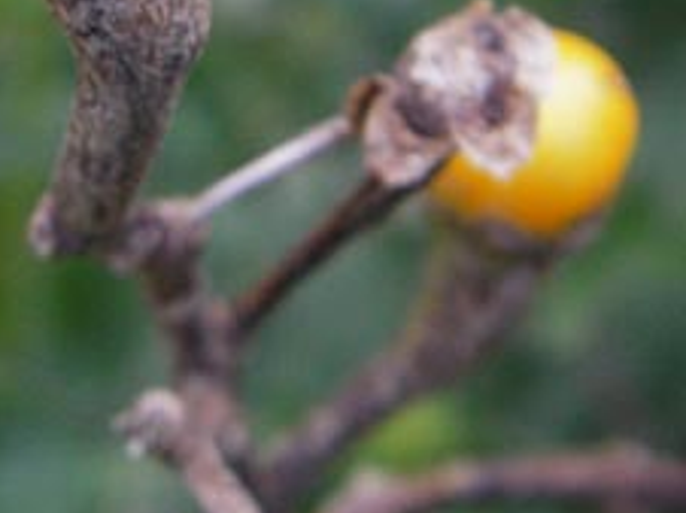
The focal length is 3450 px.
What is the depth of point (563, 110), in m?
0.124
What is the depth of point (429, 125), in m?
0.113
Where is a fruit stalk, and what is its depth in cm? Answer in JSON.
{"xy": [116, 31], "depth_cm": 10.3}
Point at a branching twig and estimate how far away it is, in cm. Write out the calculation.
Position in the image: (420, 353)
Edge pixels: (271, 490), (550, 253)
Apparent size = √((550 − 271)² + (490 − 253)²) = 366 px
Actual size ≈ 1.4 cm
Distance = focal length × actual size ÷ apparent size = 3450 × 1.4 ÷ 366 = 13.2 cm
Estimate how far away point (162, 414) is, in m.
0.116
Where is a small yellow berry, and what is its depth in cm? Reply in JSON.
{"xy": [560, 150], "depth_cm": 12.4}
